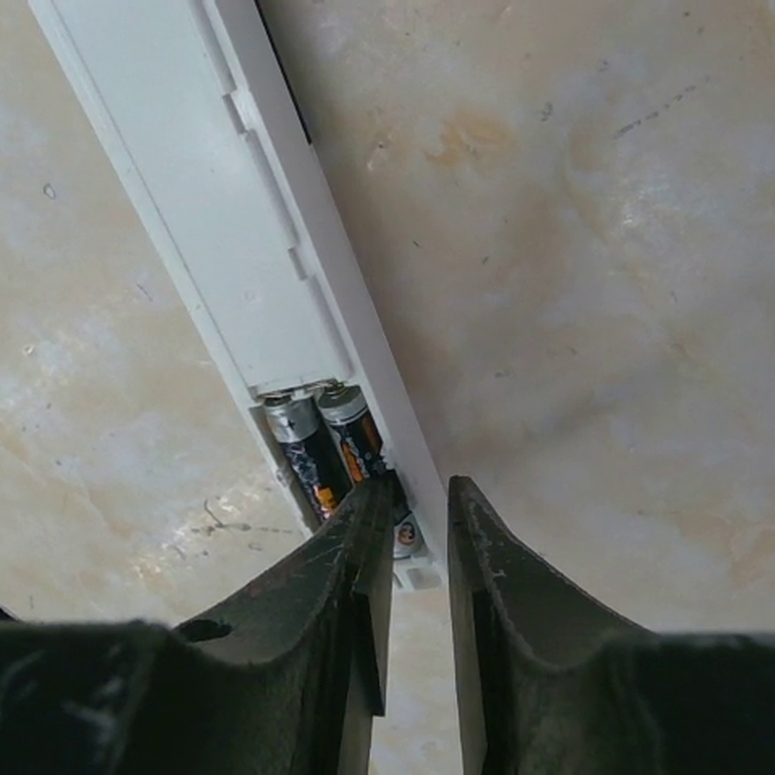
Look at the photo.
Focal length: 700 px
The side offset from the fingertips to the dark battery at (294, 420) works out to 2.4 cm to the left.
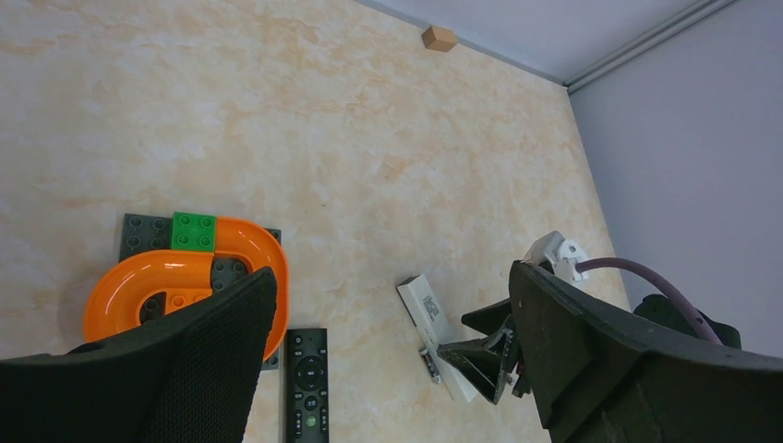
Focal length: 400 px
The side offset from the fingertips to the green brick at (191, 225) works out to 16.6 cm to the left.
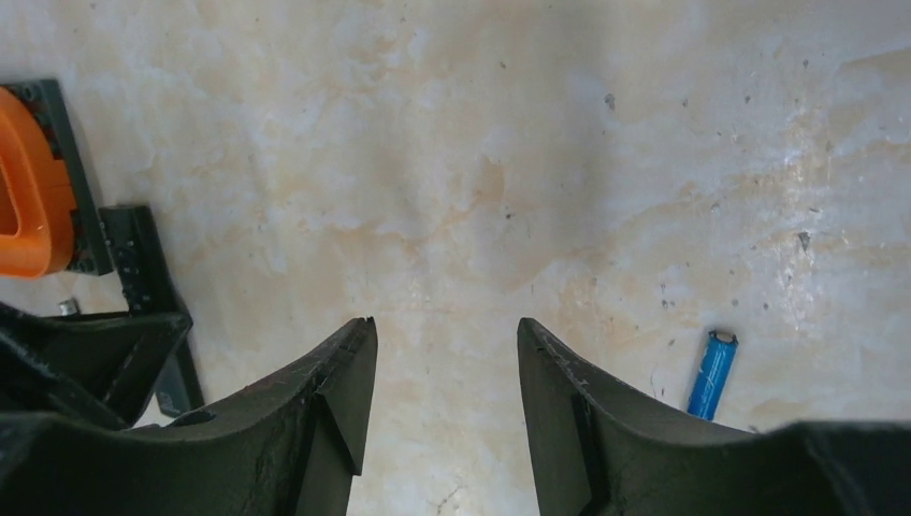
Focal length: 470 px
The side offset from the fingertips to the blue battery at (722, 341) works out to 10.6 cm to the right.
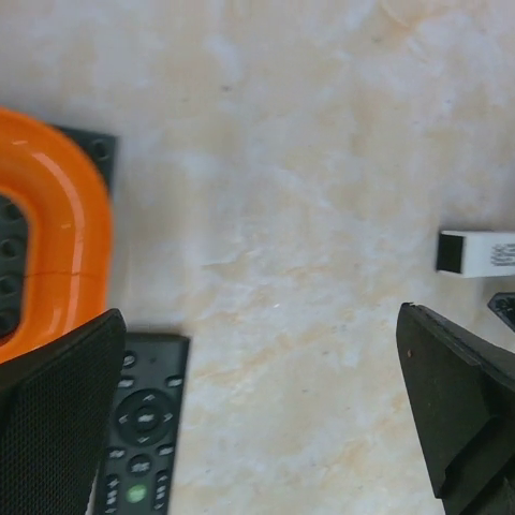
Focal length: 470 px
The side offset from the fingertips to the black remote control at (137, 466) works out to 6.5 cm to the left.
